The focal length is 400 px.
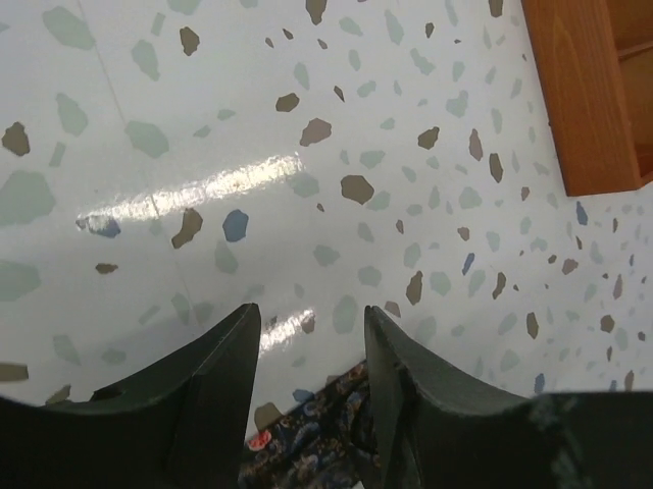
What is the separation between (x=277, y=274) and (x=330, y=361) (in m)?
0.056

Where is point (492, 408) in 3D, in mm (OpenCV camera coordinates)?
(24, 24, 60)

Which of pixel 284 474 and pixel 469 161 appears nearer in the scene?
pixel 284 474

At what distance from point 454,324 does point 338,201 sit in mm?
113

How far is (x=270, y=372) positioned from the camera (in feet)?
0.655

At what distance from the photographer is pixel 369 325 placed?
126 millimetres

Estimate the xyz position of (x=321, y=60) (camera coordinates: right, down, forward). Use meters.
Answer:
(-0.006, -0.100, 0.211)

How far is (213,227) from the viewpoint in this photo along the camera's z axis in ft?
0.611

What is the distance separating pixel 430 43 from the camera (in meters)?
0.245

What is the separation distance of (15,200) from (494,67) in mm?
282

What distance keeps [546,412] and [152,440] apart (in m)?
0.052

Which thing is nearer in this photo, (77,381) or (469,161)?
(77,381)

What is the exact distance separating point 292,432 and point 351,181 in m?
0.135

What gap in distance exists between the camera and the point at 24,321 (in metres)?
0.153

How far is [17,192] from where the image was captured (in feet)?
0.499

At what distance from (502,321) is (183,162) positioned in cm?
22.8

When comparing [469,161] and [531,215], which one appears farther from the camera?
[531,215]

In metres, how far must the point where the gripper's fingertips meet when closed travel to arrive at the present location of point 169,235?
0.077

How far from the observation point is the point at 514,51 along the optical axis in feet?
0.919

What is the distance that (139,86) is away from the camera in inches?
6.73

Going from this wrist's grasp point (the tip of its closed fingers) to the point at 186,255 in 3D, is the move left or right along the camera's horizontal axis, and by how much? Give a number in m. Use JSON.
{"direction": "left", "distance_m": 0.059}

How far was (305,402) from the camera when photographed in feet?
0.676

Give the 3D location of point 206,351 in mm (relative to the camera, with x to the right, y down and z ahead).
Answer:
(-31, 25, 96)

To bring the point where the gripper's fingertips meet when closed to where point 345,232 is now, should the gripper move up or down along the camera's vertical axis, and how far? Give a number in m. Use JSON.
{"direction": "up", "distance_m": 0.033}

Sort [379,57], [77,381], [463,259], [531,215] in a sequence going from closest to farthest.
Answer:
1. [77,381]
2. [379,57]
3. [463,259]
4. [531,215]

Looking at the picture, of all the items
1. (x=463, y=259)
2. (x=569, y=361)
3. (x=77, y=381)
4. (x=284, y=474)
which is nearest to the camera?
(x=77, y=381)

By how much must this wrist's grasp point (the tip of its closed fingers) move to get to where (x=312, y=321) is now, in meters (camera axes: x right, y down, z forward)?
(-0.003, 0.014, 0.062)
